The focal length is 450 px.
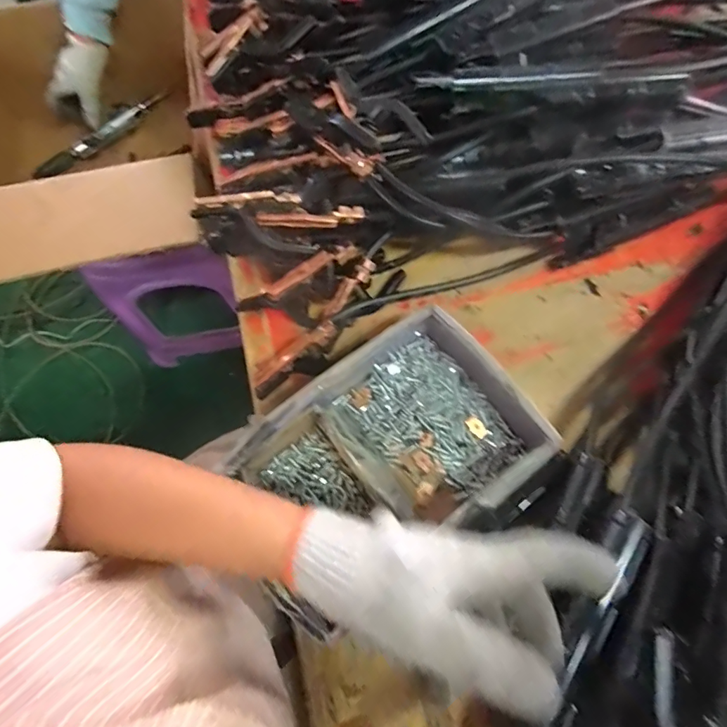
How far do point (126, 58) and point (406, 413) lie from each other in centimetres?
88.7

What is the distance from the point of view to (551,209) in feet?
1.431

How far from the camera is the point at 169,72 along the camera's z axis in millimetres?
881

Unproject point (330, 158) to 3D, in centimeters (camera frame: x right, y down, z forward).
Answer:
(-3.3, -20.5, 45.5)

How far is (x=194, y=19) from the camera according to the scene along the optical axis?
0.617 m

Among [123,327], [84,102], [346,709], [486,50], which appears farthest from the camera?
[123,327]

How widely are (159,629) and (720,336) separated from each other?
0.488 metres

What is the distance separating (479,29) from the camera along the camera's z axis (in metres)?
0.467

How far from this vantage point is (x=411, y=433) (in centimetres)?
43.5

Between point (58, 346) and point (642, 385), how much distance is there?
141.6cm

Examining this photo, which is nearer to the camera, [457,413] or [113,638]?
[113,638]

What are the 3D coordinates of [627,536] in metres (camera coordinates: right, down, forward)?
(0.190, 0.125, 0.327)

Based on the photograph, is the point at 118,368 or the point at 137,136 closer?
the point at 137,136

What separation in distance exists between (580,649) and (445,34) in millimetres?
559

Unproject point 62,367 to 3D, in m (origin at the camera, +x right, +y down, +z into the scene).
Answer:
(-0.850, 0.011, 1.285)

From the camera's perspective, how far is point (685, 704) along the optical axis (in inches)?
10.34

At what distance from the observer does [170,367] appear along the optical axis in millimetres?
1306

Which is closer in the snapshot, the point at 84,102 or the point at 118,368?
the point at 84,102

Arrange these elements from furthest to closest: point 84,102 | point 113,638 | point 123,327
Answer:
1. point 123,327
2. point 84,102
3. point 113,638

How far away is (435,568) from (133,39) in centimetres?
102.9

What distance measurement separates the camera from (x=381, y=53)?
498 millimetres

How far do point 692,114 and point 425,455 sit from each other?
1.441 ft

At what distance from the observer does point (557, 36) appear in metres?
0.474
